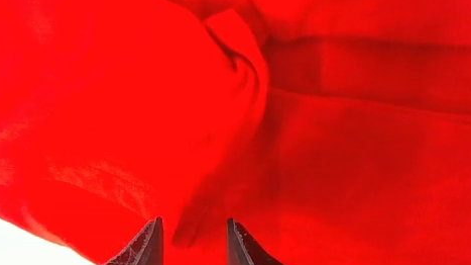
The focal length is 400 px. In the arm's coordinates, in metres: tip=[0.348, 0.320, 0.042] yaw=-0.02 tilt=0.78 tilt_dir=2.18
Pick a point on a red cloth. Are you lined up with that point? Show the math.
Red cloth: pixel (316, 88)
Where the gripper would land if lowered straight down: (201, 225)
Offset right in the image ≈ 0.038 m
Offset up in the image ≈ 0.052 m
Image right, in the arm's axes = (cos(yaw), sin(yaw)) = (cos(-0.02), sin(-0.02)) = (1.000, -0.020)
Image up, in the arm's axes = (-sin(yaw), cos(yaw)) = (0.020, 1.000)
Move = offset right × image right + offset up × image up = 0.038 × (1.000, -0.020) + 0.052 × (0.020, 1.000) = (0.039, 0.051) m
Target = tip + move = (0.348, 0.320) + (0.039, 0.051) = (0.387, 0.371) m
Distance to move = √(0.039² + 0.051²) = 0.064 m
Lined up (within 0.02 m)? 0.064 ≥ 0.02, so no
